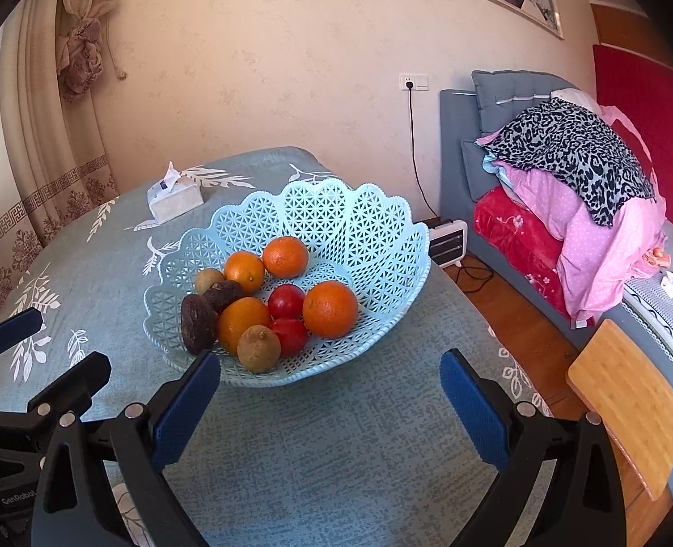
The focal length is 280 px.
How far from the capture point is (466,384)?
8.3 centimetres

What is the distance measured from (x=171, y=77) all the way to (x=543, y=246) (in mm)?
1732

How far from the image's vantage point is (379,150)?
1308 millimetres

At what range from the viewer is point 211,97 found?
3.015ft

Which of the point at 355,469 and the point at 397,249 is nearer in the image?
the point at 355,469

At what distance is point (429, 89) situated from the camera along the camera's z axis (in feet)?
3.855

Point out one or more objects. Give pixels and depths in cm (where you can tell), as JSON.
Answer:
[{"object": "small heater", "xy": [449, 242], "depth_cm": 128.9}, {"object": "tissue pack", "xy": [175, 200], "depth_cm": 39.3}, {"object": "wooden chair seat", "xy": [625, 398]}, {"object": "pale blue lattice basket", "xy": [353, 215], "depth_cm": 25.3}]

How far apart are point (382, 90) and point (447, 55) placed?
0.502 m

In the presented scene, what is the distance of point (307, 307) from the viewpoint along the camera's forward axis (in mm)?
176

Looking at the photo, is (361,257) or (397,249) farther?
(361,257)

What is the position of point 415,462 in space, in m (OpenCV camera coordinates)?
(0.040, 0.093, 0.109)

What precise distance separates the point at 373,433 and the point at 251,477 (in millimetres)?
71

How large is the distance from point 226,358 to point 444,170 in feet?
5.145

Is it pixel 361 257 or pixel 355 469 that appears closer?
pixel 355 469

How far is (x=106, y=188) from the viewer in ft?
2.840

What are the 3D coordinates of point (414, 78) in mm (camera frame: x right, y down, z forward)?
(412, -1006, 1126)

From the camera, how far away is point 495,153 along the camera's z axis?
1.081 m

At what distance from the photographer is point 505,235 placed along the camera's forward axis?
3.633ft
